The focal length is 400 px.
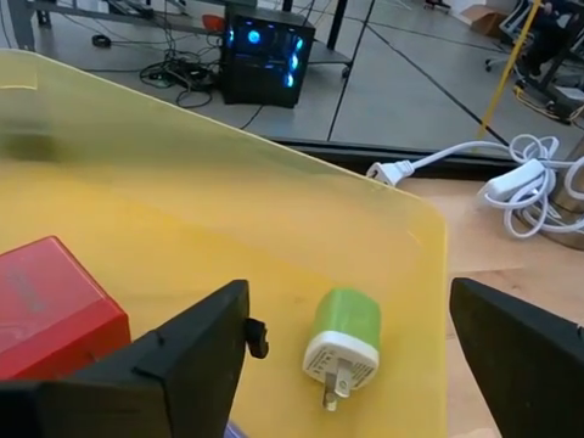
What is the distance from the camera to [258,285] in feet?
0.720

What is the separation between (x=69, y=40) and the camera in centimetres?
248.0

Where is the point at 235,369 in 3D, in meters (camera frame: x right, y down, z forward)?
(-0.013, 0.035, 0.092)

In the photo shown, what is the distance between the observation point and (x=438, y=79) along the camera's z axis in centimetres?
358.2

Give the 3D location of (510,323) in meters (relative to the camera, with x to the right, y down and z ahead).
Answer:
(0.044, 0.021, 0.076)

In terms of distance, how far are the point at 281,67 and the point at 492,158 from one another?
209.5 centimetres

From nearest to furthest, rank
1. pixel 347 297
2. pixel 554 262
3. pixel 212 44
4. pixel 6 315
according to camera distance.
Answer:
pixel 6 315 → pixel 347 297 → pixel 554 262 → pixel 212 44

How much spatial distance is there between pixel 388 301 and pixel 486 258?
4.25 inches

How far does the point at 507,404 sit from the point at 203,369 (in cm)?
6.2

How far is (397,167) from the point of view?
1.029ft

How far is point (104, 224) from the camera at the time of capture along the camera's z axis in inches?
9.00

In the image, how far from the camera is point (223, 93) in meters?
2.346

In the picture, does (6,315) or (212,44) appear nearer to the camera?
(6,315)

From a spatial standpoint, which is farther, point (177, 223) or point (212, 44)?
point (212, 44)

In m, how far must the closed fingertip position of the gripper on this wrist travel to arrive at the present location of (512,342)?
0.044

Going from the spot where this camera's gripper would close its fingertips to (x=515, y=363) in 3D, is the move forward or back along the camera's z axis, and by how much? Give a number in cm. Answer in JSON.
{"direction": "back", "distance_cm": 3.4}

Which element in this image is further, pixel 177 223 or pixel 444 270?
pixel 177 223

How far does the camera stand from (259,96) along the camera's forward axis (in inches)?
92.68

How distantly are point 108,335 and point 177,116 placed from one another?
0.391 ft

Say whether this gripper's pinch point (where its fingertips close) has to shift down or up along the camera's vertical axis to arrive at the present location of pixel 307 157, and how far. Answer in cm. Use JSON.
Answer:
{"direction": "up", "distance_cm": 5.2}

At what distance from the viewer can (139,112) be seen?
222 millimetres

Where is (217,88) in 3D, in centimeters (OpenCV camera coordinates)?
(-44.7, -78.6, 240.0)

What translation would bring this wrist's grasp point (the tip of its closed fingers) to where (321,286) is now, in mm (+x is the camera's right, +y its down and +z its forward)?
(2, 19, 119)

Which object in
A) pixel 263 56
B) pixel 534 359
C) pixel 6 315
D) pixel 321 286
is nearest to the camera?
pixel 534 359

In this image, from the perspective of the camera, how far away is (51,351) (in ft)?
0.444

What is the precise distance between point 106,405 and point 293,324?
16.2cm

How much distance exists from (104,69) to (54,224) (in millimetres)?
2418
